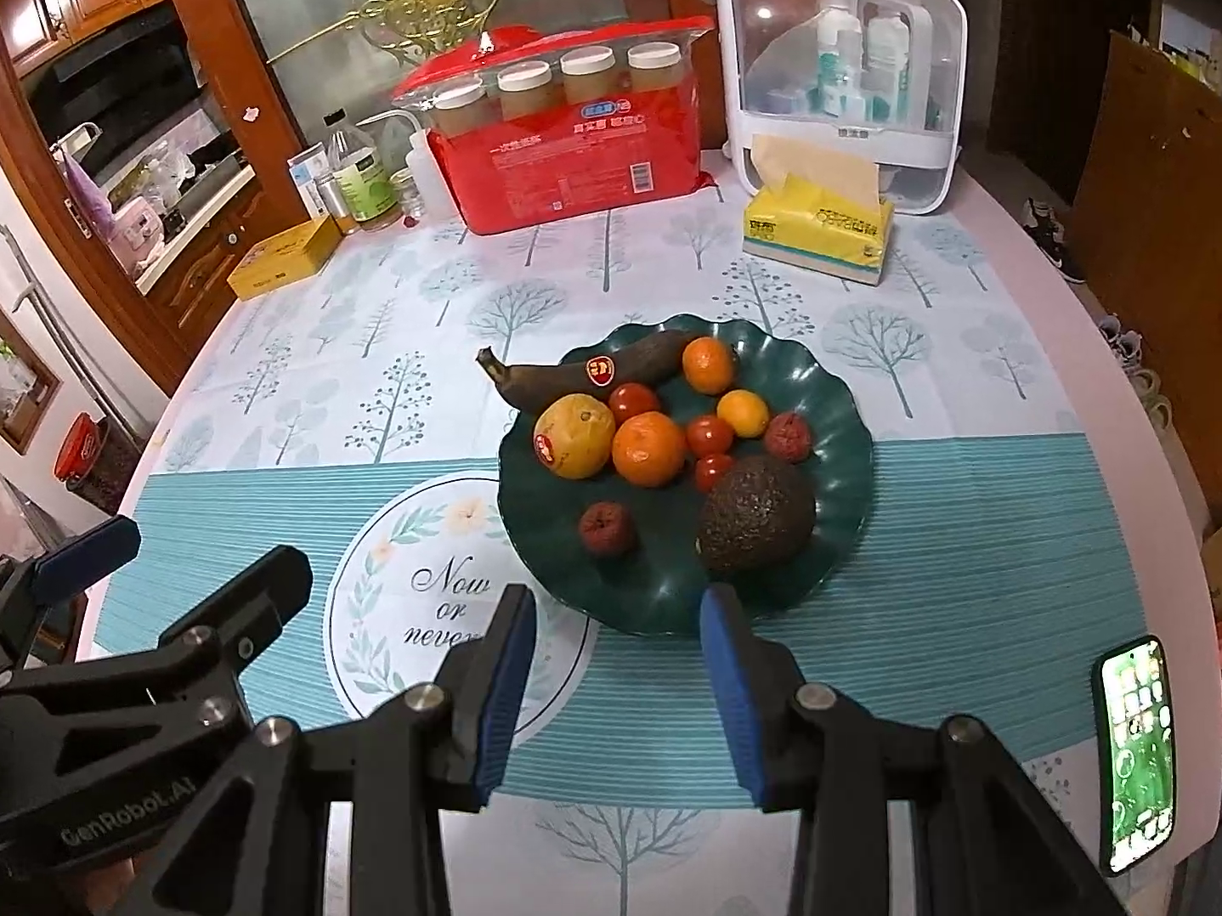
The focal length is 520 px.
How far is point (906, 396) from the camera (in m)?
0.346
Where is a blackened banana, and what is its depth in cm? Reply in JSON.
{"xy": [608, 367], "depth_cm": 35.4}
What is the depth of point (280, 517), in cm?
38.1
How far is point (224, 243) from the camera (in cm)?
123.4
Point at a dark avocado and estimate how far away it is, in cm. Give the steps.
Pixel: (756, 517)
Edges: (698, 531), (814, 493)
Span in pixels = √((814 - 698)² + (531 - 493)²) = 122 px
True span ≈ 6.5 cm
Distance = focal length × true span / span in pixels = 520 × 6.5 / 122 = 27.7 cm
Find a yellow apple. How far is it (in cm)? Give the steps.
Pixel: (574, 437)
Edges: (565, 478), (581, 394)
Span in pixels = √((581 - 565)² + (478 - 394)²) = 86 px
True span ≈ 5.4 cm
Distance = focal length × true span / span in pixels = 520 × 5.4 / 86 = 32.7 cm
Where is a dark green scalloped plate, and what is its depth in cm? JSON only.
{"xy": [837, 507], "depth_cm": 28.6}
